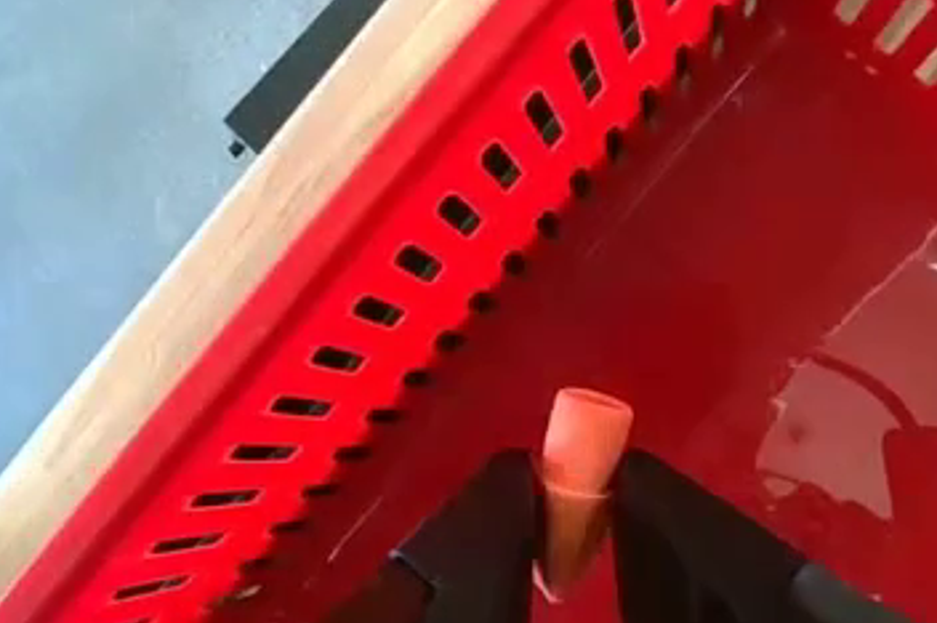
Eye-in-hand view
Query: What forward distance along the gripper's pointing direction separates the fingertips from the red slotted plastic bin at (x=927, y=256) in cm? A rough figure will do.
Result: 2 centimeters
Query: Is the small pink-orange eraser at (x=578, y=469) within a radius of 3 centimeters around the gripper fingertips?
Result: yes
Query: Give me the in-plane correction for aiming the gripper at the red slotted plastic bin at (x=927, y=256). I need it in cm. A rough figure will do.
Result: right: 5 centimeters, then up: 2 centimeters
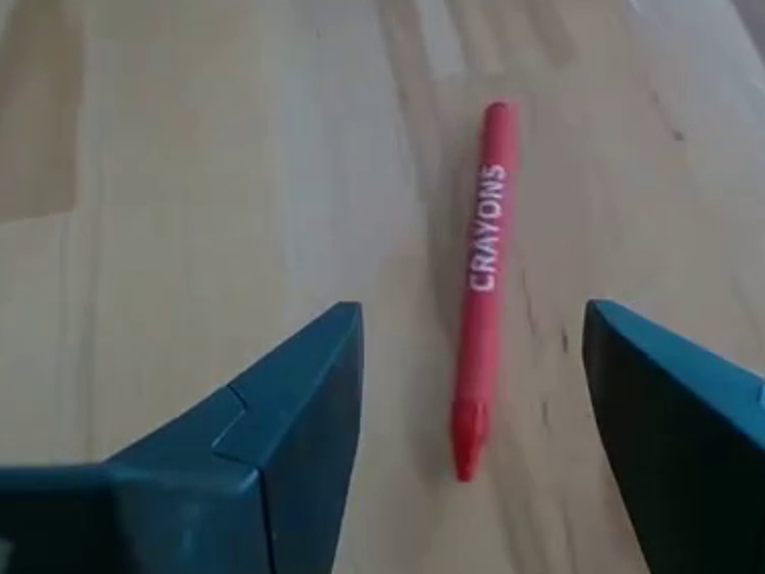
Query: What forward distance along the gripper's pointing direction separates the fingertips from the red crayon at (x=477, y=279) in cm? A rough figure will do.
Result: 3 centimeters
